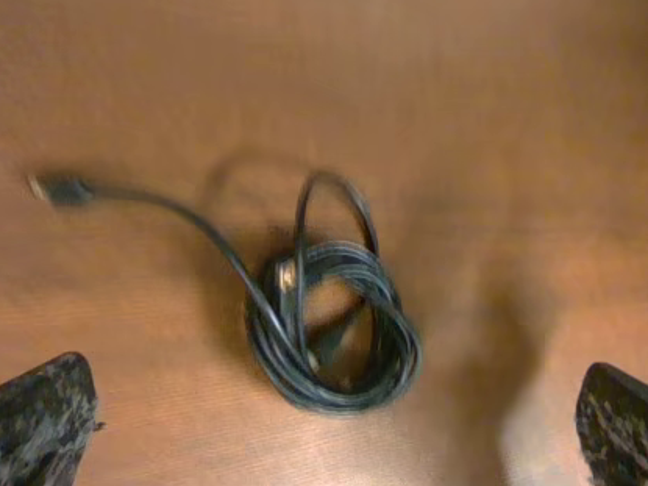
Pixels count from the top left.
What is the projected distance from the fingertips to the plug at pixel (58, 189) along the approach direction? I need it in millimetres.

176

How much left-right adjustment before the fingers are lined up with the plug at pixel (58, 189)? I need it in millimetres.

left: 154

